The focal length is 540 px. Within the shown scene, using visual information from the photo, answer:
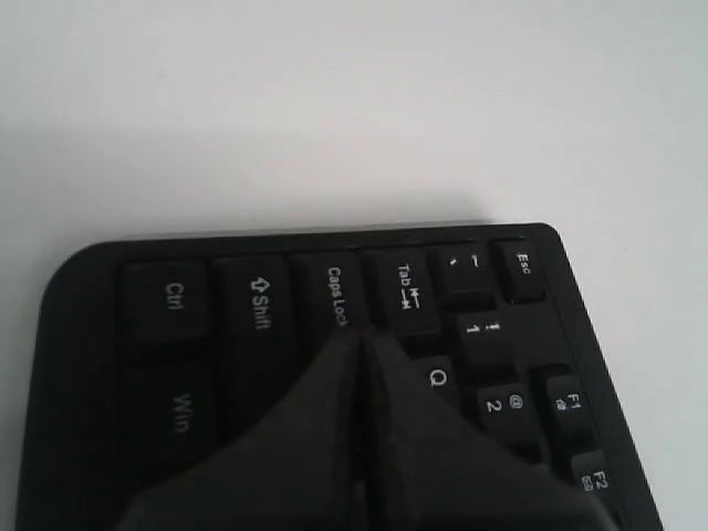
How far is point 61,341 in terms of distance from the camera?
113mm

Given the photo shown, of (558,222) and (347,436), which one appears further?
(558,222)

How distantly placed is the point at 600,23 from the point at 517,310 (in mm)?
172

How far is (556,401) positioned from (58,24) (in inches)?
6.74

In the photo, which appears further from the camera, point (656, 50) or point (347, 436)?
point (656, 50)

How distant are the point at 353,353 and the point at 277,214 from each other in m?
0.068

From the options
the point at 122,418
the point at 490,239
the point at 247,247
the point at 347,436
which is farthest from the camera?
the point at 490,239

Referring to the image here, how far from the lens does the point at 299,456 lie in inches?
2.60

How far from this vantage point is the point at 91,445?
107mm

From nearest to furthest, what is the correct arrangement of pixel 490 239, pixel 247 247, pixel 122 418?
pixel 122 418 → pixel 247 247 → pixel 490 239

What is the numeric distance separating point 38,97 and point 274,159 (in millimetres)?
64

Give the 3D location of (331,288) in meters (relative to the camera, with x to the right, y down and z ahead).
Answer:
(-0.005, 0.011, 0.132)

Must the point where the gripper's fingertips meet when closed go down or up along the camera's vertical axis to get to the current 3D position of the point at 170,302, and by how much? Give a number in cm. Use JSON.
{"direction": "up", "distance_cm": 2.1}

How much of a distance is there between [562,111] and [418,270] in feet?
0.390

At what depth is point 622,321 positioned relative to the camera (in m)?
0.189

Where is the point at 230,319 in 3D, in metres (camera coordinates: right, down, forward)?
(-0.027, 0.017, 0.122)

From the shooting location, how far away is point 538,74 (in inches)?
8.81

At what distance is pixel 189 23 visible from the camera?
0.173 meters

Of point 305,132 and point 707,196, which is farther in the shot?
point 707,196

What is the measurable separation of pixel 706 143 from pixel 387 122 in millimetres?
158

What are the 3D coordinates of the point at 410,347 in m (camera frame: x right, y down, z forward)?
(0.014, 0.026, 0.134)

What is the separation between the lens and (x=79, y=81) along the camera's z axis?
0.153 meters

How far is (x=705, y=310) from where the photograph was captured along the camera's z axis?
205 millimetres

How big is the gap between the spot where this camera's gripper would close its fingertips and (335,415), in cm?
4.2

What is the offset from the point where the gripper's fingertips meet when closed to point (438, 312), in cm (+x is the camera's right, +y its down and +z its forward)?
(2.1, -1.6, 2.1)

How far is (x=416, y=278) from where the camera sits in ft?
0.464

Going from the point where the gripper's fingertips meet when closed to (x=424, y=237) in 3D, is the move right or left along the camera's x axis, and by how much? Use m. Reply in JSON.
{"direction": "right", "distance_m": 0.018}
